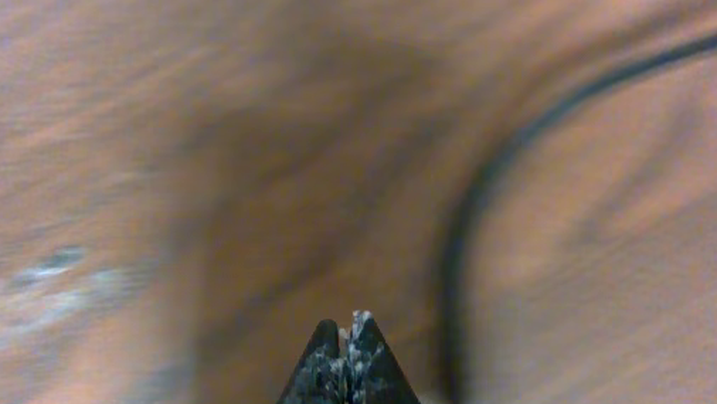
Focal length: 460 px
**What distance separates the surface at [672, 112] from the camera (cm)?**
12.4 centimeters

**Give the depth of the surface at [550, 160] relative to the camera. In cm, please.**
12.1 centimeters

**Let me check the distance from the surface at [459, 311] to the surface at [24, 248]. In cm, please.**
11.1 centimeters

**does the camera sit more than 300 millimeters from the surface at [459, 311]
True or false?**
False

